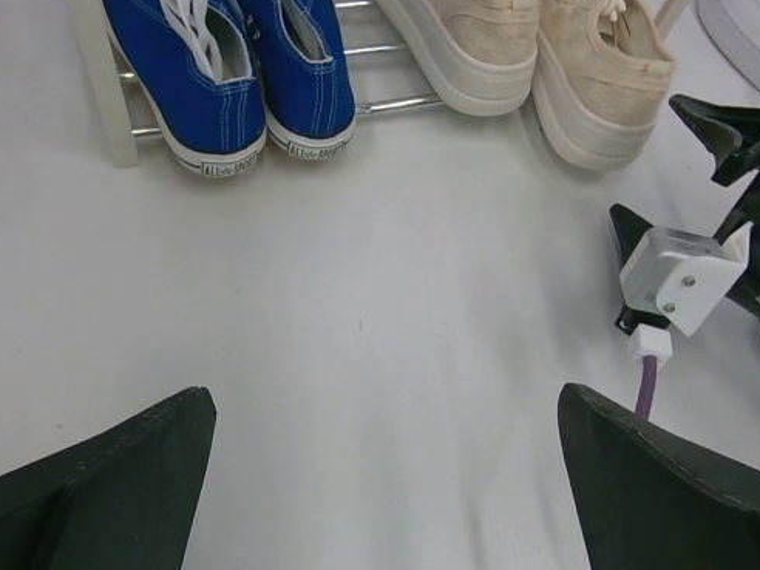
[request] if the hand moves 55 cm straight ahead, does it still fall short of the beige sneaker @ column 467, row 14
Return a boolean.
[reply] false
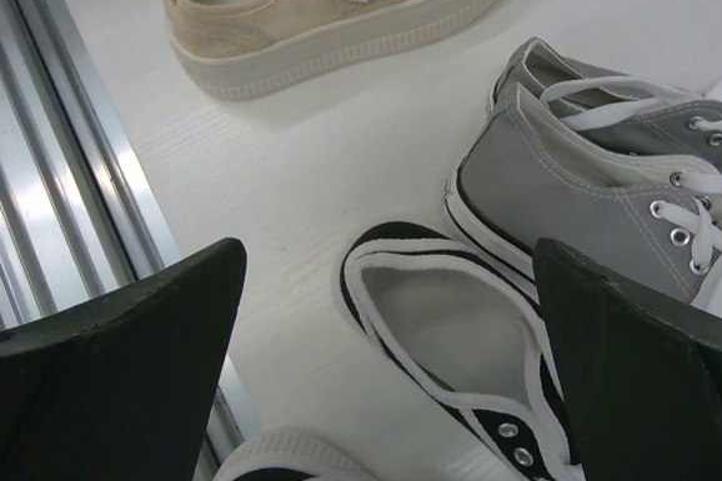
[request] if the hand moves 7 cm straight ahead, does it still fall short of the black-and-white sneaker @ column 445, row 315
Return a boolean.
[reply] false
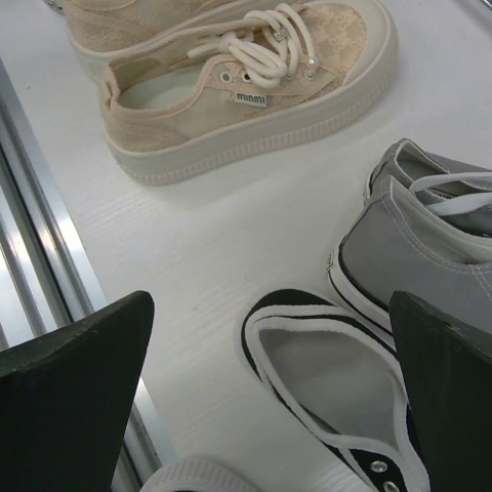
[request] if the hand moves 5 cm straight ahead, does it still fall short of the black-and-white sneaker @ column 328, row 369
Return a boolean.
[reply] false
